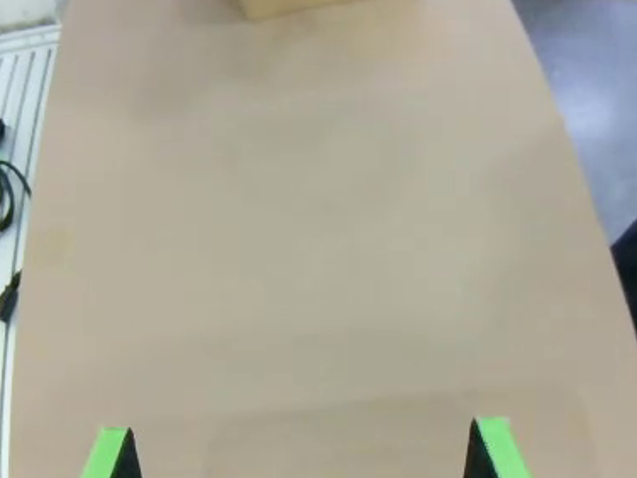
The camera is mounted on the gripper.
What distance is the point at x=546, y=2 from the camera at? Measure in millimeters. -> 2101 mm
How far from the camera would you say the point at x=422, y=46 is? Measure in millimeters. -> 721 mm
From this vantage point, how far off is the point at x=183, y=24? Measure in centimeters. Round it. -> 74 cm
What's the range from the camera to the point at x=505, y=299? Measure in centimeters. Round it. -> 56 cm
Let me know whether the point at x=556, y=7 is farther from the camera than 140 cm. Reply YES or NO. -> YES
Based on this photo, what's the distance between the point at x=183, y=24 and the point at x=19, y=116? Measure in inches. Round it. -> 12 in
